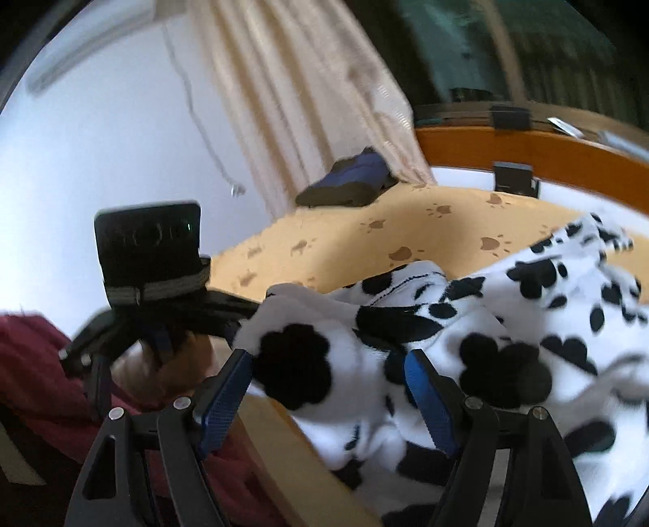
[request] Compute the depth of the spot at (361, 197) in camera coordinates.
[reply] 62.6 centimeters
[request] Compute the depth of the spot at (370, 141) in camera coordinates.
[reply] 61.9 centimeters
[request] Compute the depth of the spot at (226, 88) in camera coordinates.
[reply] 82.2 centimeters
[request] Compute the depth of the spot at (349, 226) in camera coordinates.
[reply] 54.3 centimeters
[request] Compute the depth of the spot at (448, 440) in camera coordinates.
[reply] 6.3 centimeters
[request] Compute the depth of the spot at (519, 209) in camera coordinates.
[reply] 38.2 centimeters
